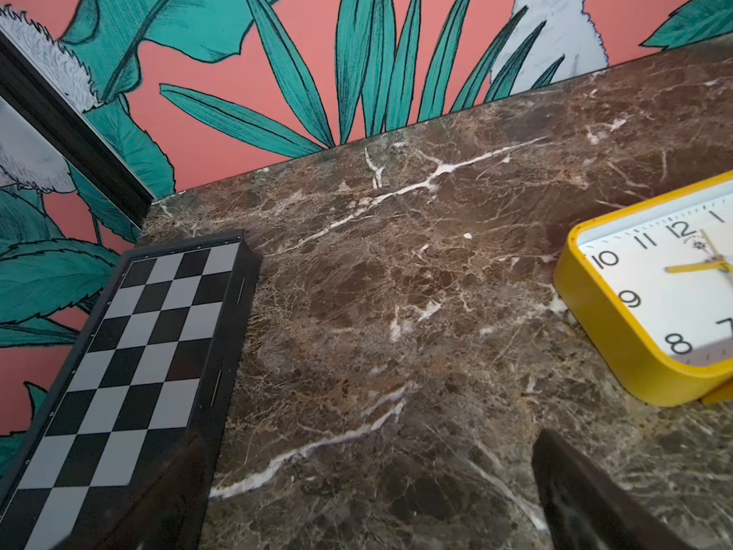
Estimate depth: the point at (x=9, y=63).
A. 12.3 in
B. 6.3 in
A. 12.3 in

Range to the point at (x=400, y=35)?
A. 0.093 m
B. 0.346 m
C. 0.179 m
B. 0.346 m

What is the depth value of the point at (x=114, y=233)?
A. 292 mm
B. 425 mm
B. 425 mm

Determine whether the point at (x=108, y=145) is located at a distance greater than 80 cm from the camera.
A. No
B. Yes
A. No

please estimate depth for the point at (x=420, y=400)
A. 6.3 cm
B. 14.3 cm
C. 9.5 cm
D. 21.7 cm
D. 21.7 cm

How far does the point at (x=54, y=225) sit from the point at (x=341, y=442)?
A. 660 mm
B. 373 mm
B. 373 mm

